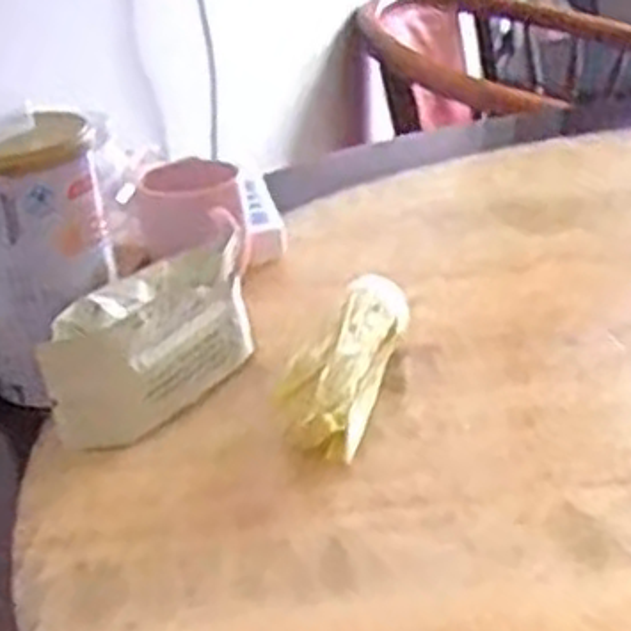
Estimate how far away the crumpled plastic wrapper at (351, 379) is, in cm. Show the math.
Endpoints: (375, 273), (304, 450)
Physical size ≈ 12.3 cm
Size in the image = √((375 − 304)² + (450 − 273)²) = 191 px
Focal length ≈ 1100 px
Distance = focal length × physical size / size in the image = 1100 × 12.3 / 191 = 70.8 cm
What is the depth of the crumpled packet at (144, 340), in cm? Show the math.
Endpoints: (49, 396), (245, 305)
Physical size ≈ 14.2 cm
Size in the image = √((245 − 49)² + (396 − 305)²) = 216 px
Distance = focal length × physical size / size in the image = 1100 × 14.2 / 216 = 72.3 cm
